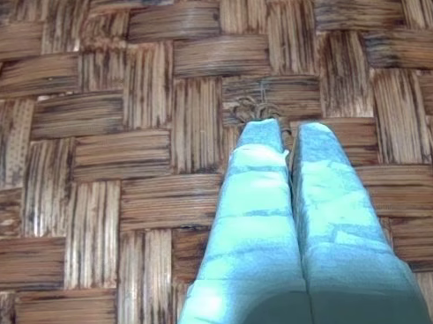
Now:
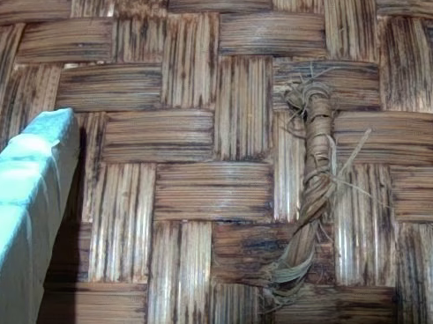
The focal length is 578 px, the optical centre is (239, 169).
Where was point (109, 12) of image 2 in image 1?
[75, 47]
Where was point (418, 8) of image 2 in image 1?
[355, 21]
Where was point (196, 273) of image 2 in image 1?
[158, 276]
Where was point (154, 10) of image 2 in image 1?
[115, 42]
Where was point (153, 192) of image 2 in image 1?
[118, 206]
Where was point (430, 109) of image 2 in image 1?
[367, 113]
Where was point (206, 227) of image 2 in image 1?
[167, 234]
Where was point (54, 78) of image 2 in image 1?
[28, 110]
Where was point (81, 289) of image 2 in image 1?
[59, 296]
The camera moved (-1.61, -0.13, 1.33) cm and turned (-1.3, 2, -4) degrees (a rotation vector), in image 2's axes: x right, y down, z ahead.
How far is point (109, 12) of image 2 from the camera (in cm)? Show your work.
Match in image 1: (75, 47)
Lens distortion: small
Without the rotation = (75, 47) rotated by (1.3, -2, 4) degrees = (62, 20)
Shift in x = 62 - 109 = -47 px
Pixels from centre = 62 - 239 = -177 px
Depth = (focal length * move right - pixels from centre * move ahead) / shift = (578 * (-1.61) - (-177) * 1.33) / (-47) = (-930.58 - (-235.41)) / (-47) = -695.17 / (-47) = 14.8 cm
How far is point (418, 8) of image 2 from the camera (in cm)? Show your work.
Match in image 1: (355, 21)
Lens distortion: small
Without the rotation = (355, 21) rotated by (1.3, -2, 4) degrees = (345, 16)
Shift in x = 345 - 418 = -73 px
Pixels from centre = 345 - 239 = 106 px
Depth = (focal length * move right - pixels from centre * move ahead) / shift = (578 * (-1.61) - 106 * 1.33) / (-73) = (-930.58 - 140.98) / (-73) = -1071.56 / (-73) = 14.7 cm
